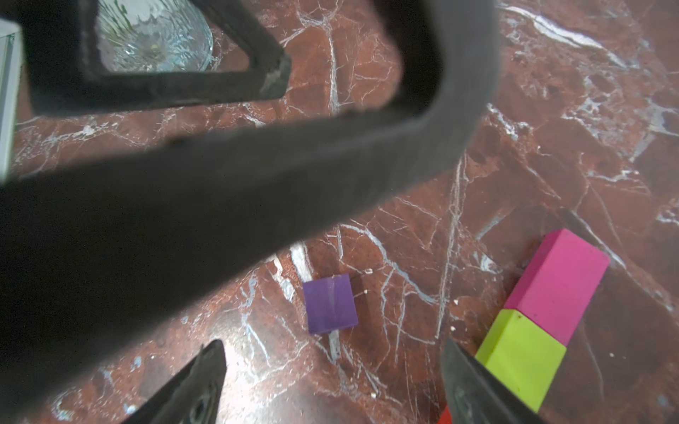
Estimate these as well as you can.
[request] State the gripper-frame displacement from the fingertips to the yellow block near (520, 352). Report lengths in millimetres.
[reply] right 102mm, down 34mm, forward 23mm
[request] What is the Euclidean distance from the gripper fingertips to the purple block near (329, 296), in millimetres?
[reply] about 53mm
[request] quick check: the magenta block near (559, 280) left or right of the tool tip
[reply] right
